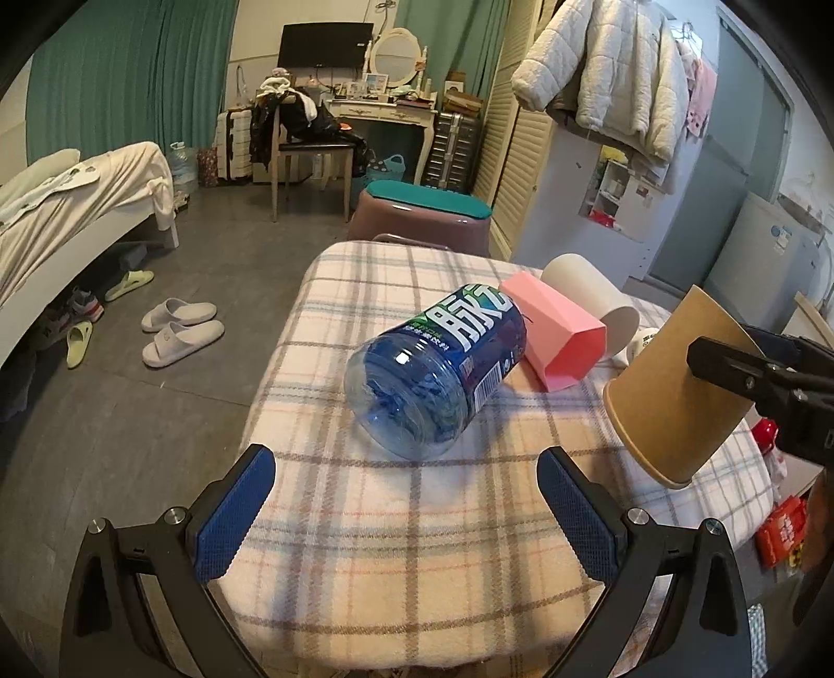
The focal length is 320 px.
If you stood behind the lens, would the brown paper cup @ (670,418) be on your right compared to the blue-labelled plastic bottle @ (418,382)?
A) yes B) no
A)

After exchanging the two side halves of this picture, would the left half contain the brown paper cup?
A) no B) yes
B)

